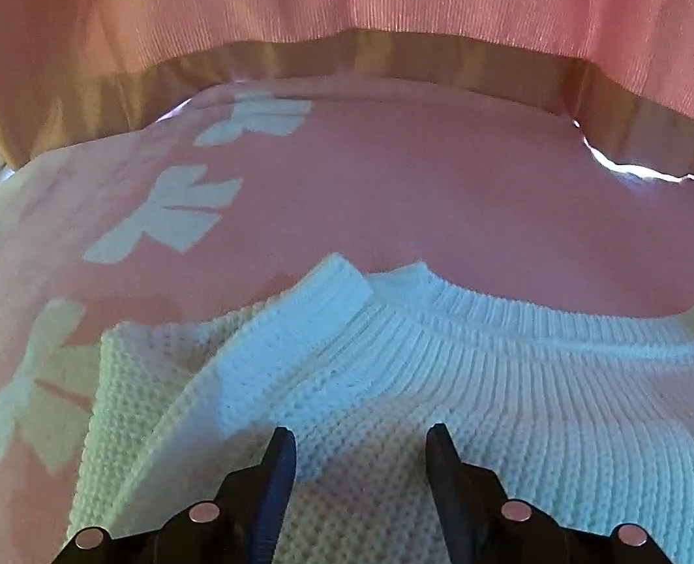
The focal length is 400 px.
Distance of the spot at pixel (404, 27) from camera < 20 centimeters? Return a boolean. False
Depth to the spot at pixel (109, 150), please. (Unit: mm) Roughly 335 millimeters.
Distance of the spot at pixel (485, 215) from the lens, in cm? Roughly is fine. About 24 centimeters from the camera.
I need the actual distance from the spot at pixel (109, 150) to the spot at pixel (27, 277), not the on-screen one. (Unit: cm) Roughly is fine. approx 17 centimeters
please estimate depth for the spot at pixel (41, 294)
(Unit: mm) 214 millimeters or so.
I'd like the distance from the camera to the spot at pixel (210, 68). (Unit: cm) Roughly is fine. About 34 centimeters.
